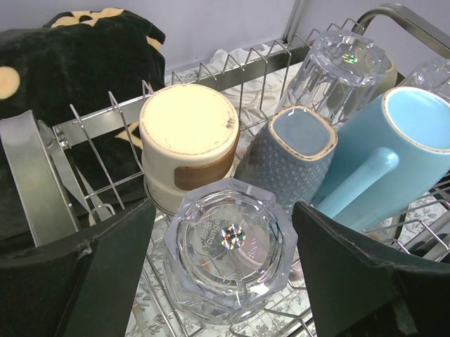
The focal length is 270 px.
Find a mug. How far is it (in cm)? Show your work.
Location: (286, 159)
Endpoints: (257, 133), (324, 177)
Size in pixels = sqrt((324 - 257)^2 + (177 - 133)^2) = 80 px
Actual size: about 5.5 cm
Distance = focal length * actual size / size in pixels = 270 * 5.5 / 80 = 18.6 cm
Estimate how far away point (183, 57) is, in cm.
81.8
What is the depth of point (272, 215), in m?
0.15
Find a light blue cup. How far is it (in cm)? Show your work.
Location: (392, 151)
Endpoints: (348, 120), (420, 195)
Size in pixels = sqrt((420 - 348)^2 + (195 - 120)^2) = 104 px
Actual size: about 7.2 cm
Distance = focal length * actual size / size in pixels = 270 * 7.2 / 104 = 18.7 cm
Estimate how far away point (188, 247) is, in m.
0.14
